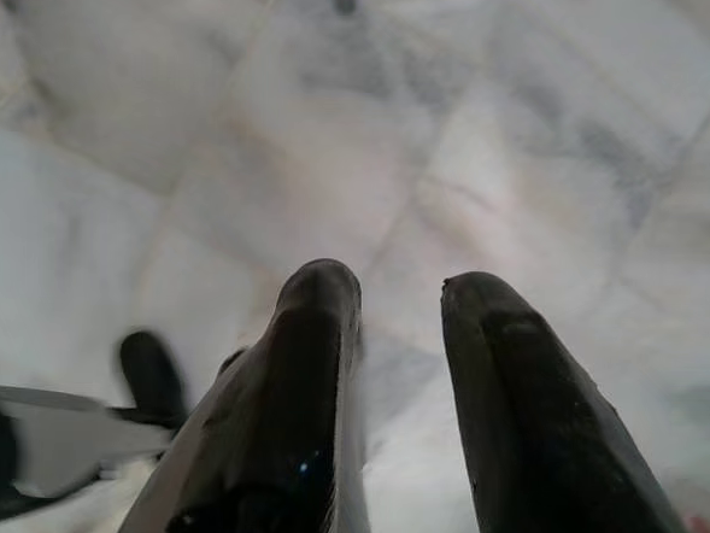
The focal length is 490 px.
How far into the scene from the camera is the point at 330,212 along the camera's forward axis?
2.101ft

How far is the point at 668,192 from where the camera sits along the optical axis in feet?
2.073

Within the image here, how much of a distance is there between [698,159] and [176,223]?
0.691m

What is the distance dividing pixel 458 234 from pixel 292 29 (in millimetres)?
342

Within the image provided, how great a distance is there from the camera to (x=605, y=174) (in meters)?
0.631

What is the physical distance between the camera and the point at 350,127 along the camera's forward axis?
2.076 ft

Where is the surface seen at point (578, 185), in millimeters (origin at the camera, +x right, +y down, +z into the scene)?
(292, -107, 632)

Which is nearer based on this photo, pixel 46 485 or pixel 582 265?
pixel 46 485

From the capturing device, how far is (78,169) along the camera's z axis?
0.639 metres

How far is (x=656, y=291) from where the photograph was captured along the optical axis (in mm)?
640

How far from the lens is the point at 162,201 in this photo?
2.099 feet

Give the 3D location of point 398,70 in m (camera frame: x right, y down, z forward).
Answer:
(0.056, -0.254, 0.627)

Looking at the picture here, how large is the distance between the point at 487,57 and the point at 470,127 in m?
0.092

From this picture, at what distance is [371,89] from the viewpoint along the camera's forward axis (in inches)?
24.77

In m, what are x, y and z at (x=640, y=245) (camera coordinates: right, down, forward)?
(0.377, -0.028, 0.637)

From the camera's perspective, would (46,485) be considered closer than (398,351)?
Yes

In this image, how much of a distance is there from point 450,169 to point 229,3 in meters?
0.357

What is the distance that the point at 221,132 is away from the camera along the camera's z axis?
2.081ft

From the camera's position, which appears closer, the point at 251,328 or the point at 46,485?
the point at 46,485

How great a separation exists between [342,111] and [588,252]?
0.373 metres

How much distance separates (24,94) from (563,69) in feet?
2.300
